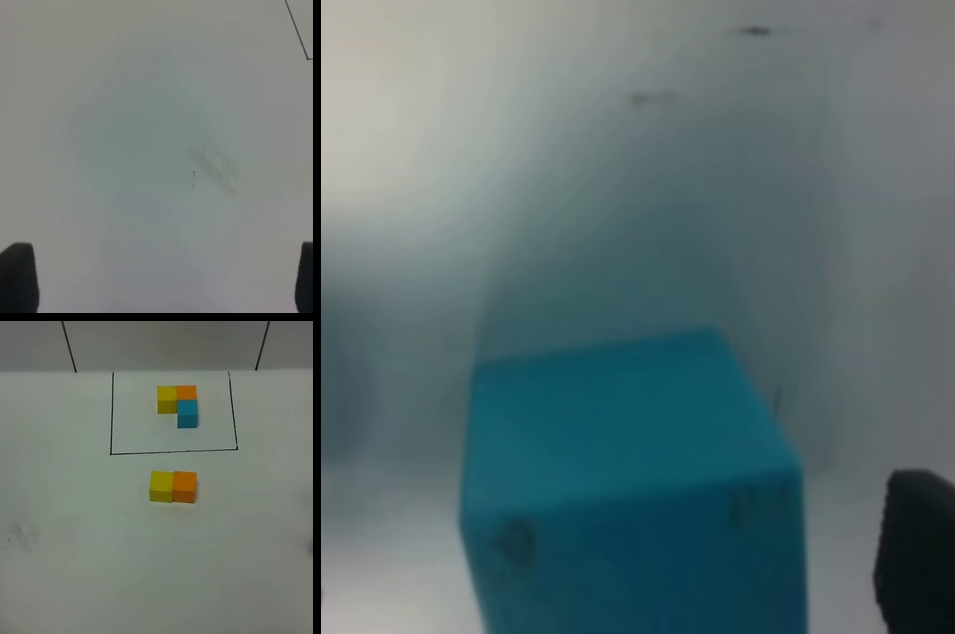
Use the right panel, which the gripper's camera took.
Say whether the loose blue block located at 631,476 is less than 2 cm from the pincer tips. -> Nope
